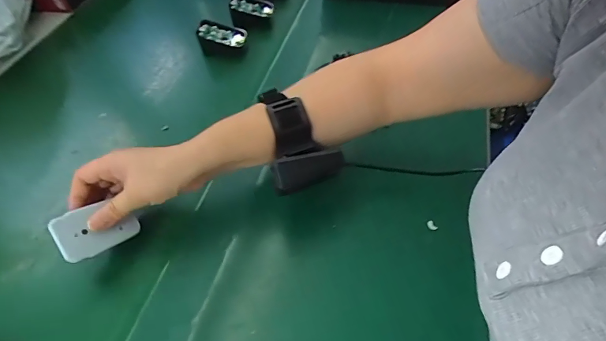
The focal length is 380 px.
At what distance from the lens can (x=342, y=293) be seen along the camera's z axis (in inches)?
13.74

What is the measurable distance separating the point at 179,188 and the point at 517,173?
0.879 ft

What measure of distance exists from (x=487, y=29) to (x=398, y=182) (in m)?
0.18

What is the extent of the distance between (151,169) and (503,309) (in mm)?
280

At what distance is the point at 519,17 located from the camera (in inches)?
9.79

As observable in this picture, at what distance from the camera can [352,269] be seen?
0.36m

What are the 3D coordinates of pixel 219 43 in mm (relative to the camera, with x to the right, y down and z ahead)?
(-118, -181, 538)

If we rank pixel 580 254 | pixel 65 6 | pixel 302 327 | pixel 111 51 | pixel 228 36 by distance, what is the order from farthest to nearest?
pixel 111 51
pixel 65 6
pixel 228 36
pixel 302 327
pixel 580 254

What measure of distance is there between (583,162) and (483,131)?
19.8cm

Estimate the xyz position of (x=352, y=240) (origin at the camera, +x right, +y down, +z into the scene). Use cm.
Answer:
(5.1, 7.1, 38.6)

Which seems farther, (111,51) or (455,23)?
(111,51)

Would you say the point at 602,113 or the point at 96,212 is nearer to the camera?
the point at 602,113

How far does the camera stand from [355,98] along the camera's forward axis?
1.152 feet

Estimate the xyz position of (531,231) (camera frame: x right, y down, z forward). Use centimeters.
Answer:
(13.6, 3.6, 22.5)

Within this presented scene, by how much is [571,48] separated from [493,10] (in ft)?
0.19

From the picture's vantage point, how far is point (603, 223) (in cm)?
19.0

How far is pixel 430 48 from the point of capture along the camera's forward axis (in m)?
0.32

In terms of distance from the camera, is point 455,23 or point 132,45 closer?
point 455,23

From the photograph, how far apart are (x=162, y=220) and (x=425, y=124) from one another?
0.30 meters

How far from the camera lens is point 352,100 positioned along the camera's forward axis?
0.35 m

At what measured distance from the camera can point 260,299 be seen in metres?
0.35

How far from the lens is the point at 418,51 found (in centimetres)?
32.6

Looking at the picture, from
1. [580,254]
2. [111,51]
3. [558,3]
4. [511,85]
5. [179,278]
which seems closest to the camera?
[580,254]
